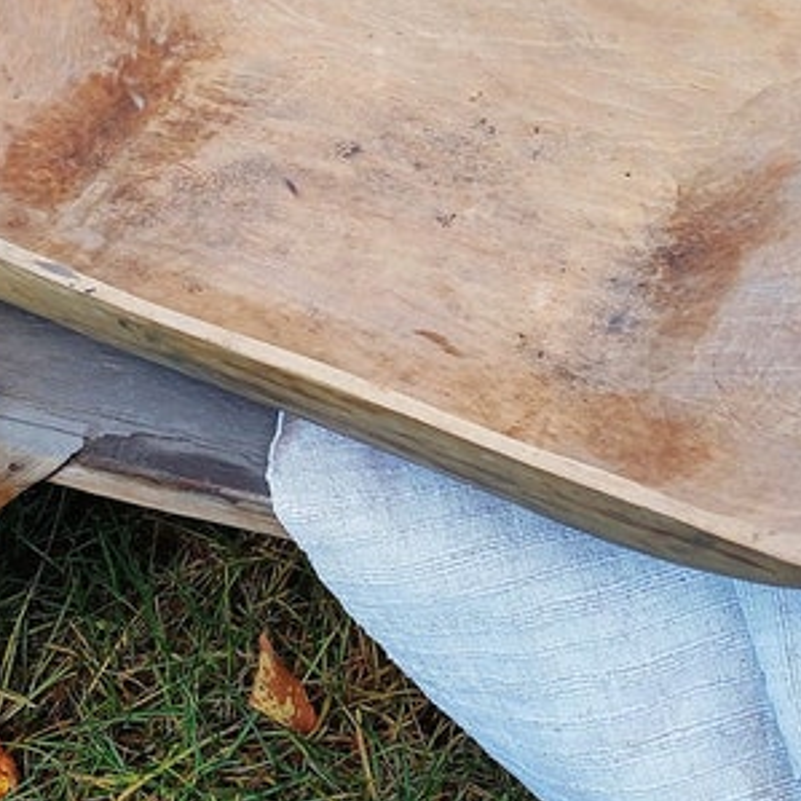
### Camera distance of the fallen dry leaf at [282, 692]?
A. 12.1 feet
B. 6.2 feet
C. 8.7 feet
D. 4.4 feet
D

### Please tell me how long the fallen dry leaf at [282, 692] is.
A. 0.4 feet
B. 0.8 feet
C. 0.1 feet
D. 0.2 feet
D

